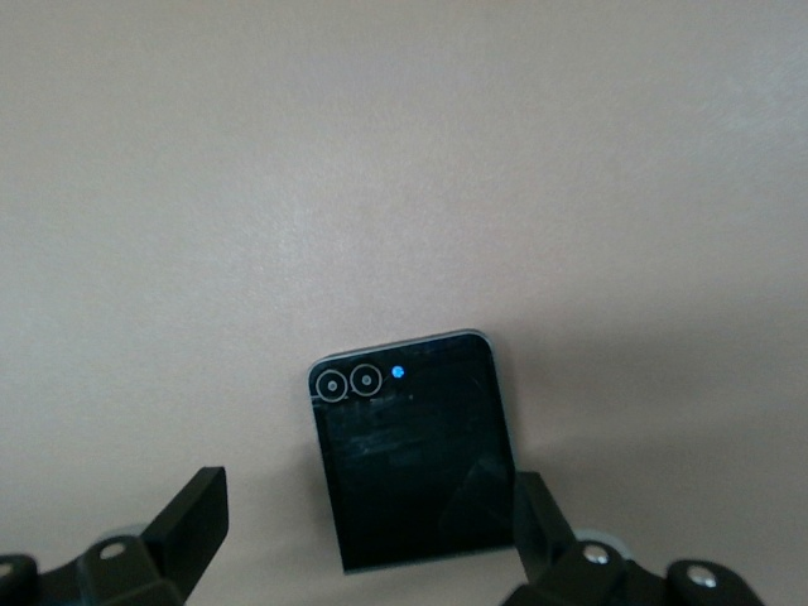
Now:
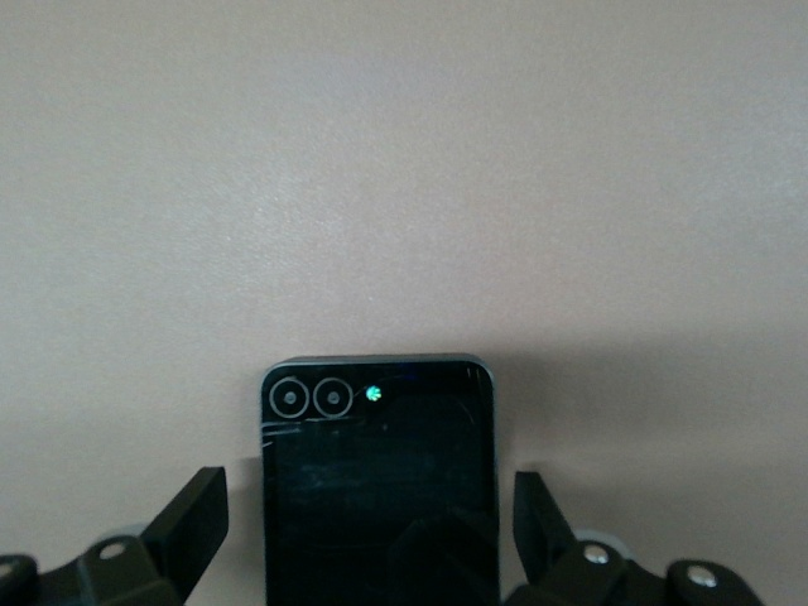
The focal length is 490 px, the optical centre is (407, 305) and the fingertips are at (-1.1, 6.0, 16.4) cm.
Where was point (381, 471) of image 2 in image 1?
[414, 433]
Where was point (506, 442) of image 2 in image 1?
[515, 412]
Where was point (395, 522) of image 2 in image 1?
[432, 473]
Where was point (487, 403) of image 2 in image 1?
[489, 364]
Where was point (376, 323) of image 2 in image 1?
[391, 317]
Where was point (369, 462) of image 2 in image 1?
[403, 428]
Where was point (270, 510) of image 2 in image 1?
[331, 477]
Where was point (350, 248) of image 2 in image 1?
[360, 259]
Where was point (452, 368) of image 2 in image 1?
[457, 340]
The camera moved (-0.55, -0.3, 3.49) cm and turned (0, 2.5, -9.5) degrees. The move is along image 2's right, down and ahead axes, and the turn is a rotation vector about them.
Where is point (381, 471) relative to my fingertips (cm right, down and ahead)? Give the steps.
In image 1: (414, 433)
Lens distortion: small
With the camera's turn undone = (414, 433) rotated by (0, -2.5, 9.5) degrees = (371, 431)
Shift in y = 431 - 471 = -40 px
Pixels from centre = 431 - 305 = 126 px
Depth = (focal length * move down - pixels from centre * move ahead) / shift = (490 * (-0.3) - 126 * 3.49) / (-40) = (-147 - 439.74) / (-40) = -586.74 / (-40) = 14.7 cm
Right of the camera = (x - centre x) * depth / focal length = (381 - 407) * 14.7 / 490 = -0.8 cm
Down from the camera = (y - centre y) * depth / focal length = (471 - 305) * 14.7 / 490 = 5.0 cm
Offset = (right, down, depth) - fingertips = (-0.8, 5.0, 14.7) - (-1.1, 6.0, 16.4) = (0.3, -1.0, -1.7) cm
Between the fingers? maybe
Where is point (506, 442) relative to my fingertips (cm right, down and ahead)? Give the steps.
In image 1: (515, 412)
Lens distortion: small
With the camera's turn undone = (515, 412) rotated by (0, -2.5, 9.5) degrees = (474, 426)
Shift in x = 474 - 506 = -32 px
Pixels from centre = 474 - 407 = 67 px
Depth = (focal length * move right - pixels from centre * move ahead) / shift = (490 * (-0.55) - 67 * 3.49) / (-32) = (-269.5 - 233.83) / (-32) = -503.33 / (-32) = 15.7 cm
Right of the camera = (x - centre x) * depth / focal length = (506 - 407) * 15.7 / 490 = 3.2 cm
Down from the camera = (y - centre y) * depth / focal length = (442 - 305) * 15.7 / 490 = 4.4 cm
Offset = (right, down, depth) - fingertips = (3.2, 4.4, 15.7) - (-1.1, 6.0, 16.4) = (4.3, -1.6, -0.7) cm
Between the fingers? maybe
